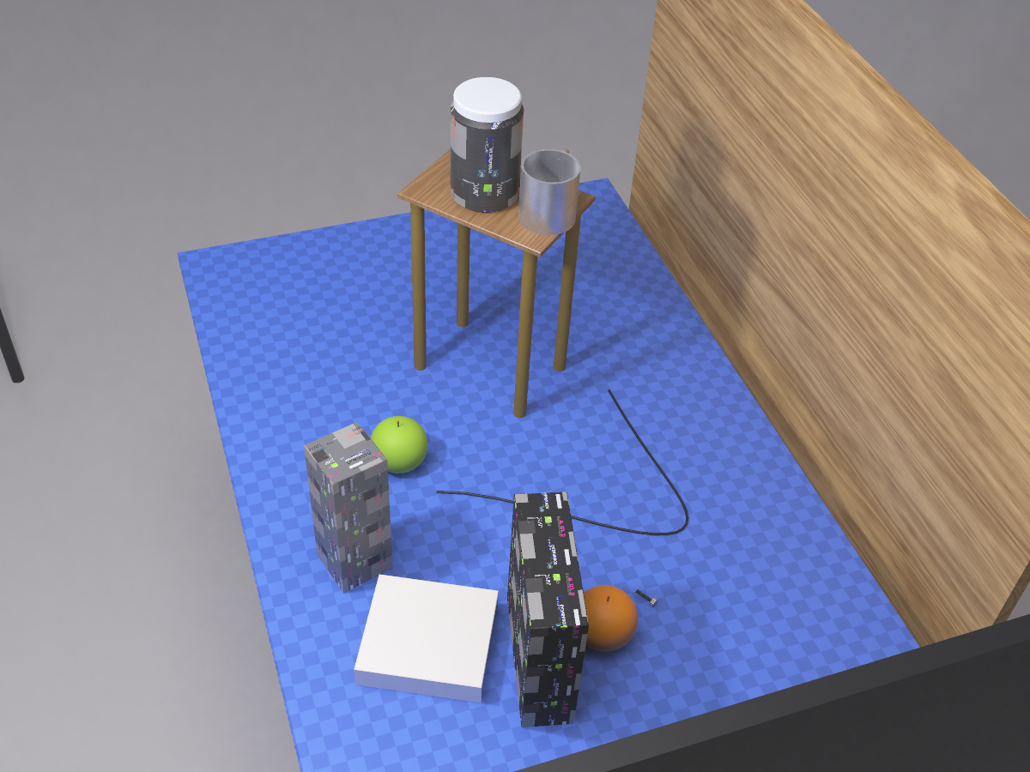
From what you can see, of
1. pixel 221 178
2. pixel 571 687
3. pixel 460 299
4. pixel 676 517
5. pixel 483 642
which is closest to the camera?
pixel 571 687

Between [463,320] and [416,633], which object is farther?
[463,320]

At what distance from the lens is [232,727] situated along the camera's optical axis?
2.188 m

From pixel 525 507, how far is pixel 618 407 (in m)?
0.425

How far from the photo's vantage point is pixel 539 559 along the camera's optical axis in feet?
4.214

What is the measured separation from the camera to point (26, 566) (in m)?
2.416

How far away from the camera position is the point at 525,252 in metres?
1.494

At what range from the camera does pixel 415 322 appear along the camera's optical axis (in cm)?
169.8

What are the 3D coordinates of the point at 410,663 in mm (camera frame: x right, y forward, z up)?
(-119, 1380, -317)

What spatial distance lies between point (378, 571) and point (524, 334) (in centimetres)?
36.2

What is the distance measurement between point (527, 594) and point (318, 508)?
0.309m

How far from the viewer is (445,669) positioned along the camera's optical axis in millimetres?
1376

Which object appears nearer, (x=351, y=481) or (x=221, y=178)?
(x=351, y=481)

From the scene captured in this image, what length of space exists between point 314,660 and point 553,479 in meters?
0.406

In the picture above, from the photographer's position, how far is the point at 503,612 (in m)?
1.475

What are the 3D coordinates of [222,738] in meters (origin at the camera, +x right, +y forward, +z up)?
(-0.526, 2.172, -0.636)

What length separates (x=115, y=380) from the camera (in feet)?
9.150
